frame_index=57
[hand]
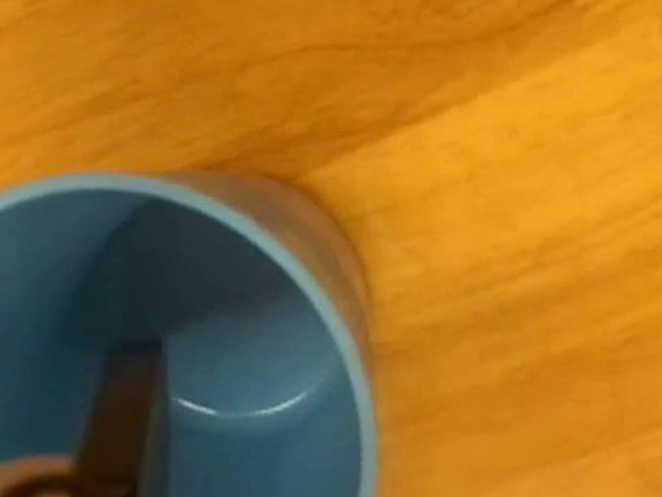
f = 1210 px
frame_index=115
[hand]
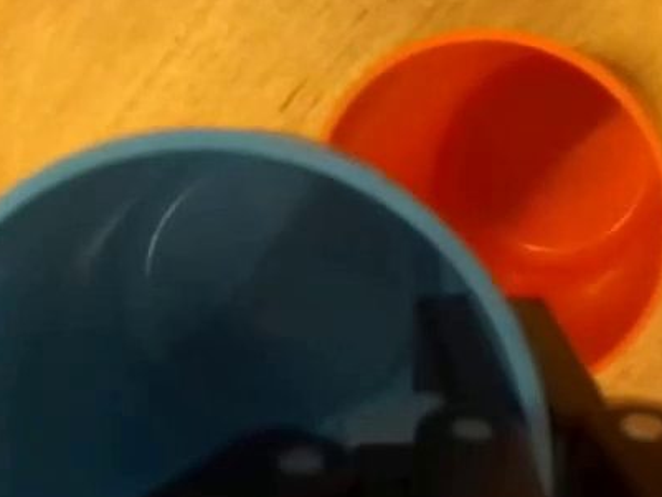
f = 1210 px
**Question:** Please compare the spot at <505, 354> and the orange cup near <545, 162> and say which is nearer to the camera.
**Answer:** spot at <505, 354>

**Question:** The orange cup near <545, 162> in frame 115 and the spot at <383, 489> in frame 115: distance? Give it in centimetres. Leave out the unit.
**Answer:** 20.4

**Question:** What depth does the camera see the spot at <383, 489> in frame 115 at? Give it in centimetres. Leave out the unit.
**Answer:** 12.5

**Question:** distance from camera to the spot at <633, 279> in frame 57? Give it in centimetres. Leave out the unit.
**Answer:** 24.3

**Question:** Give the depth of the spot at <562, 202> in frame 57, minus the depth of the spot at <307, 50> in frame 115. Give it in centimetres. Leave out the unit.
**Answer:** -10.2

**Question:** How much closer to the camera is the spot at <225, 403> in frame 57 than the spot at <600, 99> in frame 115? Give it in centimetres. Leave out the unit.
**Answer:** 4.6

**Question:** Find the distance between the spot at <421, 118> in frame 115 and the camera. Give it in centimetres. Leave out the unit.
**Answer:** 29.9

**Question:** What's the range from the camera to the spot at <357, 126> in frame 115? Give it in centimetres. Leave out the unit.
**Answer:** 26.5

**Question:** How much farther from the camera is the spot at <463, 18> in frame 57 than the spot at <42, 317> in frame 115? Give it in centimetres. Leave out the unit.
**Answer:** 5.7

